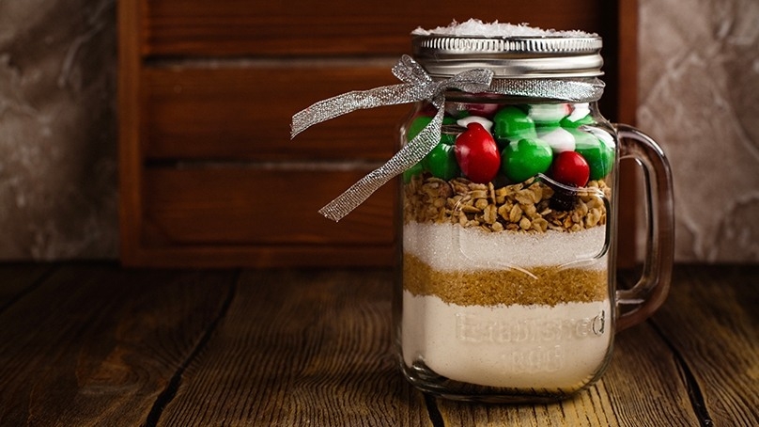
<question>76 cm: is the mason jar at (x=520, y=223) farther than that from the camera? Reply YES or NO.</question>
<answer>NO</answer>
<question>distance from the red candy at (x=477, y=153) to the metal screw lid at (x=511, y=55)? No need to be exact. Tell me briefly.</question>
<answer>Around 4 cm, point to point.</answer>
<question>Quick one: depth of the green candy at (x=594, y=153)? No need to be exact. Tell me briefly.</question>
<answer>Around 54 cm.</answer>
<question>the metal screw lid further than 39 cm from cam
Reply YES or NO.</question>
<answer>YES</answer>
